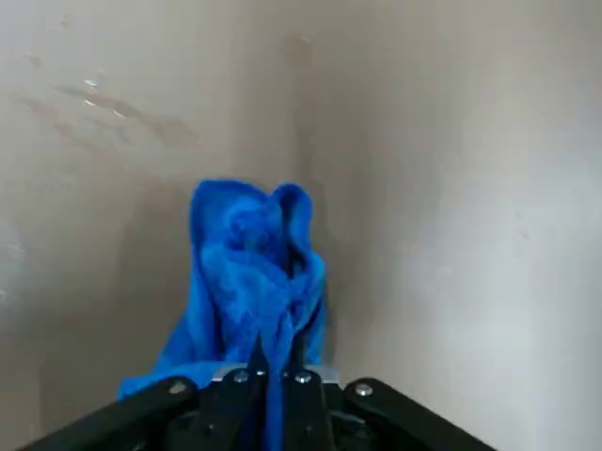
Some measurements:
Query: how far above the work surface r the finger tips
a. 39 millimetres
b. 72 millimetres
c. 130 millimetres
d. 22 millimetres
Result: a.
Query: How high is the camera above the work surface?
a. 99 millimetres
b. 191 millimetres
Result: b.
